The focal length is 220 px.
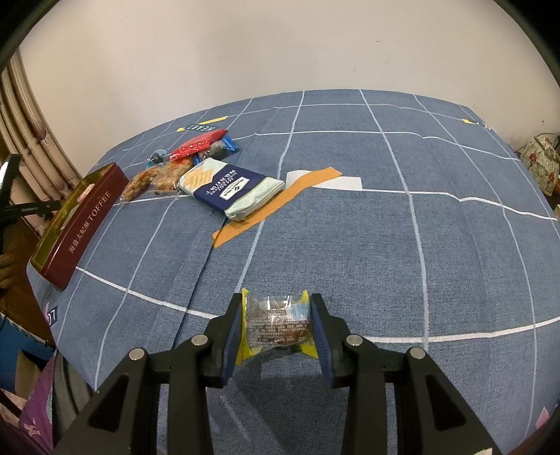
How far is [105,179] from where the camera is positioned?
26.7 cm

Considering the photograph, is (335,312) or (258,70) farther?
(258,70)

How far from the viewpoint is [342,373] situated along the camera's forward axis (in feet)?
0.20

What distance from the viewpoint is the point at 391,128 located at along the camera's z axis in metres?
0.24

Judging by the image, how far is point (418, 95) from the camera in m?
0.32

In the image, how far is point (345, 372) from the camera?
6.1 cm

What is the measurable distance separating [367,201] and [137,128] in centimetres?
76.9

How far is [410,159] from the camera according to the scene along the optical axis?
0.19 meters

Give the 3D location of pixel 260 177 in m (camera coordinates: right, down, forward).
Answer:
(-0.014, -0.060, 0.194)

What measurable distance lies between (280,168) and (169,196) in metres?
0.14

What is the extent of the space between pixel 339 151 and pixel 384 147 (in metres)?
0.06

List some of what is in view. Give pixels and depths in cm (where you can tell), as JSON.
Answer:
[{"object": "clear yellow-edged snack packet", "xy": [277, 322]}, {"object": "dark red TOFFEE tin", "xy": [81, 224]}, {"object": "navy-and-white biscuit pack", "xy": [231, 189], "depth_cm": 19.1}]

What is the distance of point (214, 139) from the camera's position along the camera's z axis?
0.924 ft

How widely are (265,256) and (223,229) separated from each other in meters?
0.05

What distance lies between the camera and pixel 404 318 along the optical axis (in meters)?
0.11

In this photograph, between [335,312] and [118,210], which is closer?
[335,312]

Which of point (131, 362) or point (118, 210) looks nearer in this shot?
point (131, 362)

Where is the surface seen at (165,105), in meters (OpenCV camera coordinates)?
(-0.326, -0.403, 0.479)
